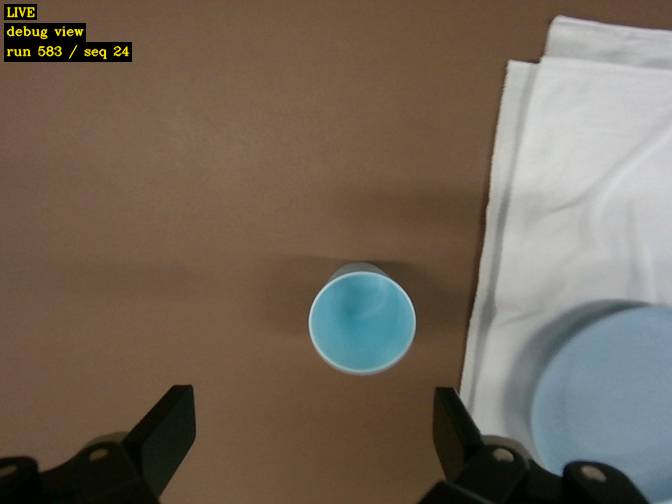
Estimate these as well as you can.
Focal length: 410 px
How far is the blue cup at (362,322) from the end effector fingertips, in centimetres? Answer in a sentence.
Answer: It's 21.0 centimeters.
